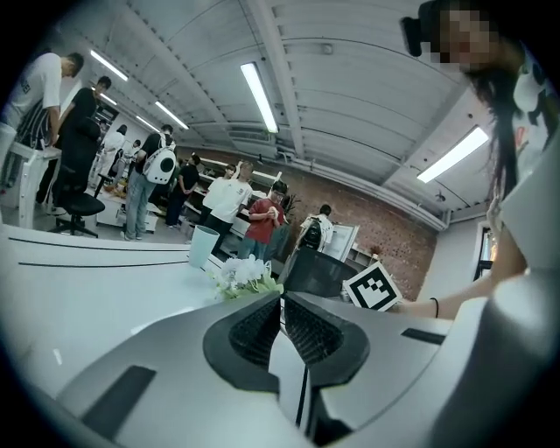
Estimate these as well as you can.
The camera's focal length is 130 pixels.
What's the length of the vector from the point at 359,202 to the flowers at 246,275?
About 293 cm.

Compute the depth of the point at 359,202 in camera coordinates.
About 256 cm.

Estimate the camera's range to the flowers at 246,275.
About 27 cm.

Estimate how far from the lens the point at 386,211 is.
About 239 cm.

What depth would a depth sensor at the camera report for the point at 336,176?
About 246 cm.

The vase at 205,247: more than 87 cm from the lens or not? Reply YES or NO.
NO.

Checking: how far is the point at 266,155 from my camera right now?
About 298 cm.

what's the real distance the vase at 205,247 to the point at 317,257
About 76 cm.

